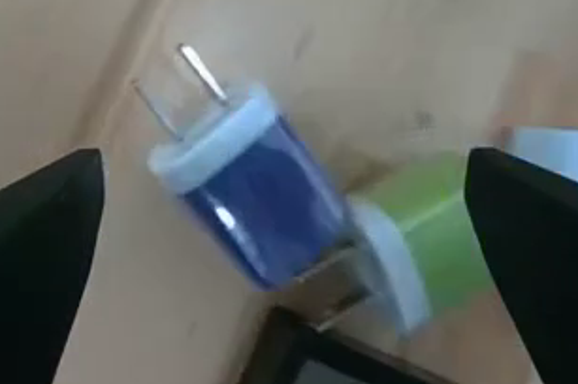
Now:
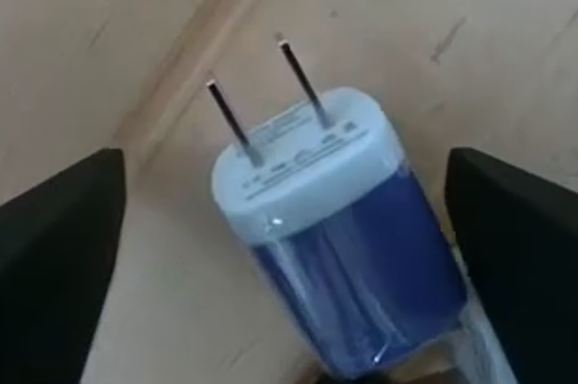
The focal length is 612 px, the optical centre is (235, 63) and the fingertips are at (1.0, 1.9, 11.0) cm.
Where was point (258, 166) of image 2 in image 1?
[181, 141]
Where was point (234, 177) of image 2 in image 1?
[167, 147]
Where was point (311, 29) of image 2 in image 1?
[206, 40]
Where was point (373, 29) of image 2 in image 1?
[250, 37]
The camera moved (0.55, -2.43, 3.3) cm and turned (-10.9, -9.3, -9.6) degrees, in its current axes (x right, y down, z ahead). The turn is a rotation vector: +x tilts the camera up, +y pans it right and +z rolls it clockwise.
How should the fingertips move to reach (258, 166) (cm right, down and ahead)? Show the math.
In image 1: (181, 141)
Lens distortion: small
Without the rotation = (181, 141) rotated by (10.9, 9.3, 9.6) degrees = (278, 23)
Disparity in y = 23 - 166 = -143 px
Pixels from centre = 23 - 63 = -40 px
Depth = (focal length * move down - pixels from centre * move ahead) / disparity = (612 * (-2.43) - (-40) * 3.3) / (-143) = (-1487.16 - (-132)) / (-143) = -1355.16 / (-143) = 9.5 cm
Right of the camera = (x - centre x) * depth / focal length = (258 - 235) * 9.5 / 612 = 0.4 cm
Down from the camera = (y - centre y) * depth / focal length = (166 - 63) * 9.5 / 612 = 1.6 cm
From the fingertips = (right, down, depth) - fingertips = (0.4, 1.6, 9.5) - (1.0, 1.9, 11.0) = (-0.6, -0.3, -1.5) cm
If I closed now, would that point be between the fingertips? yes
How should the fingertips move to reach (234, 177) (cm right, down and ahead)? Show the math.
In image 1: (167, 147)
Lens distortion: small
Without the rotation = (167, 147) rotated by (10.9, 9.3, 9.6) degrees = (263, 26)
Disparity in y = 26 - 177 = -151 px
Pixels from centre = 26 - 63 = -37 px
Depth = (focal length * move down - pixels from centre * move ahead) / disparity = (612 * (-2.43) - (-37) * 3.3) / (-151) = (-1487.16 - (-122.1)) / (-151) = -1365.06 / (-151) = 9.0 cm
Right of the camera = (x - centre x) * depth / focal length = (234 - 235) * 9.0 / 612 = 0.0 cm
Down from the camera = (y - centre y) * depth / focal length = (177 - 63) * 9.0 / 612 = 1.7 cm
From the fingertips = (right, down, depth) - fingertips = (0.0, 1.7, 9.0) - (1.0, 1.9, 11.0) = (-1.0, -0.2, -2.0) cm
If I closed now, would that point be between the fingertips? yes
